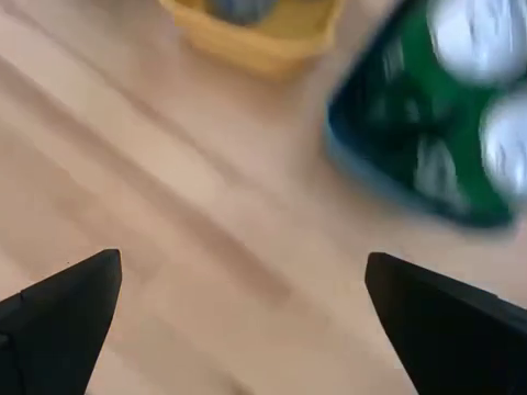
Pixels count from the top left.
What's the approach distance from the fingertips to the silver-topped can @ (484,31) in m? Format: JSON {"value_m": 0.103}
To point directly at the silver-topped can @ (484,31), which way does the arm need to shift in the wrist camera view, upward or downward? Format: JSON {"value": "up"}
What's the horizontal offset of the silver-topped can @ (484,31) from the tool tip in this view in m? Format: JSON Use signs: + is right. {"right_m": 0.129}
